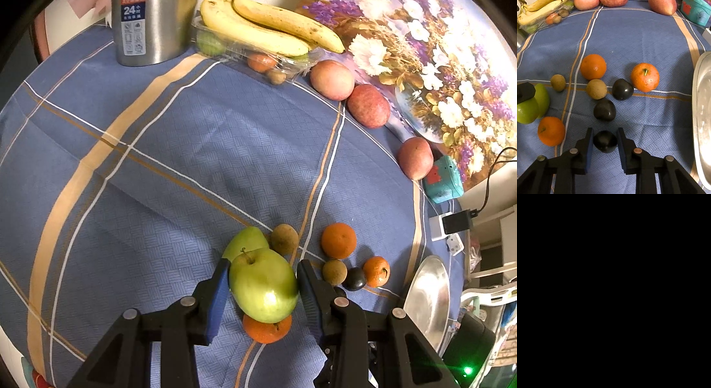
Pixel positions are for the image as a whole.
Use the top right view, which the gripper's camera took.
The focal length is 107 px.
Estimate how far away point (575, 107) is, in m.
0.146
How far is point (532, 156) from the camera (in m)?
0.138
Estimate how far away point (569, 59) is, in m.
0.170
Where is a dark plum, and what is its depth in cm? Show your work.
Position in the image: (605, 141)
Opposite edges: (598, 149), (613, 133)
Size in the image = sqrt((613 - 598)**2 + (149 - 133)**2) = 22 px
Actual size ~ 2.4 cm
Depth = focal length * actual size / size in the image = 107 * 2.4 / 22 = 11.7 cm
